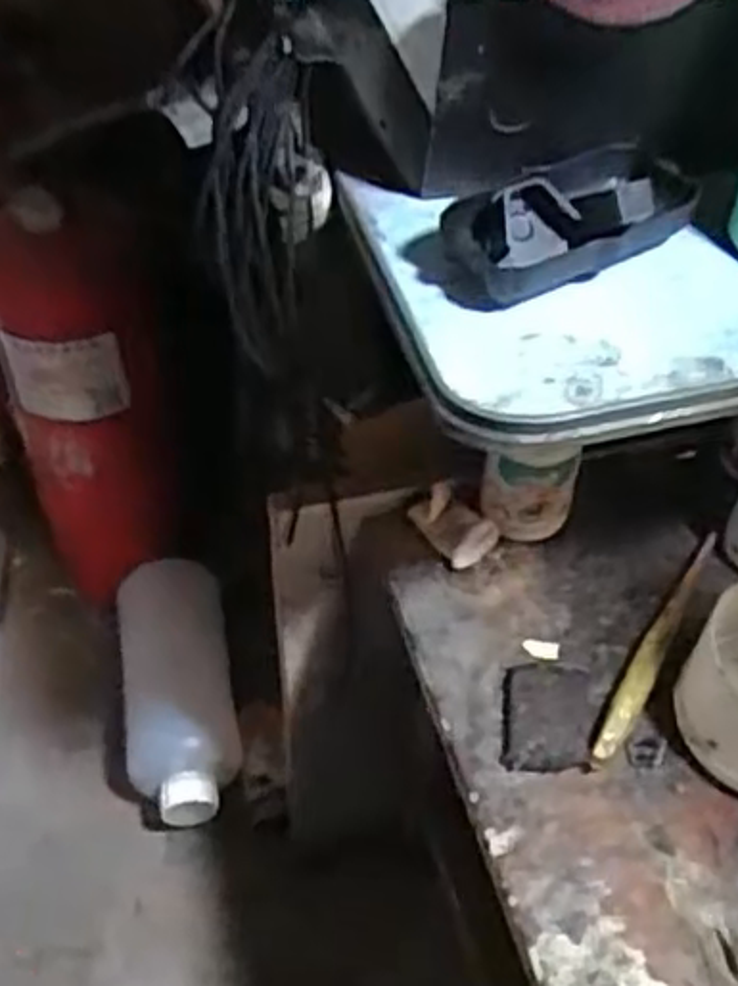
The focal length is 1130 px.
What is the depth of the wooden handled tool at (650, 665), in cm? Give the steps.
Edges: (712, 531), (593, 769)
Real span parallel to the image plane ≈ 13.4 cm
Apparent span = √((712 − 593)² + (769 − 531)²) = 266 px
Depth = focal length × real span / apparent span = 1130 × 13.4 / 266 = 56.9 cm
